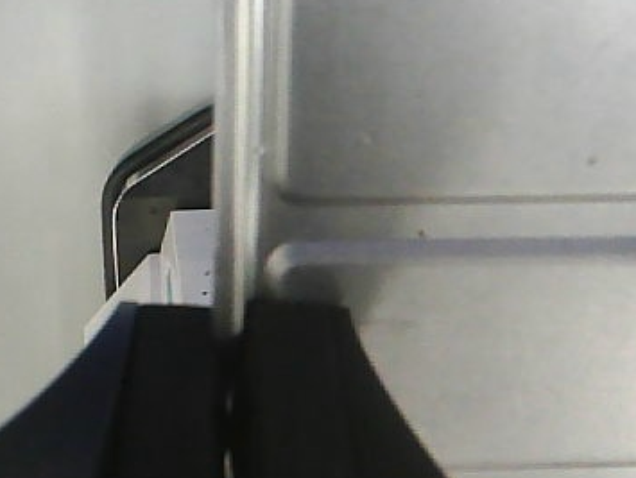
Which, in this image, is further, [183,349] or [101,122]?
[101,122]

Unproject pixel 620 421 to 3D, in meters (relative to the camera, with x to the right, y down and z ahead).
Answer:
(0.049, 0.030, 0.156)

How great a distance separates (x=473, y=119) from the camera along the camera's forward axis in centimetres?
13.0

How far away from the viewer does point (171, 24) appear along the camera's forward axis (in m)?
0.988

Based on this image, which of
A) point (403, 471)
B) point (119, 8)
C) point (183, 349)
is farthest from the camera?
point (119, 8)

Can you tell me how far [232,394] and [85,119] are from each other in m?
0.904

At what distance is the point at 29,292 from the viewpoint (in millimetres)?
1050

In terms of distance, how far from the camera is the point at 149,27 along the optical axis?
3.153 feet

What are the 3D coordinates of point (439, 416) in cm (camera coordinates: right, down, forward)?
(2.0, 2.9, 15.1)

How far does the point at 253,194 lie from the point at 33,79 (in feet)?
2.877

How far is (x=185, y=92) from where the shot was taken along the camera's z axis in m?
1.135

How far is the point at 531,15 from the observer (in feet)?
0.410

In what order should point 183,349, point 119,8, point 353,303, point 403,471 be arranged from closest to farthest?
point 403,471 < point 183,349 < point 353,303 < point 119,8

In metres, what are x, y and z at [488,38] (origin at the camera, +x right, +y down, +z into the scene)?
(0.024, -0.028, 0.125)

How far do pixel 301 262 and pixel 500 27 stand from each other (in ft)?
0.142

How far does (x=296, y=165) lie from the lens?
0.413 ft

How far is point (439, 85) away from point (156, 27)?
88.6 cm

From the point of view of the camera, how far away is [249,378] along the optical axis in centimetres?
10.1

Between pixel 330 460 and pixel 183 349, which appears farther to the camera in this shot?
pixel 183 349

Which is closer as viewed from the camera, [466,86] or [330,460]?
[330,460]

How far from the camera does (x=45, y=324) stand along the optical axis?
109.5 centimetres

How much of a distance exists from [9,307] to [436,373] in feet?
3.222

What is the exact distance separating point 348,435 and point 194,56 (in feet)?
3.507
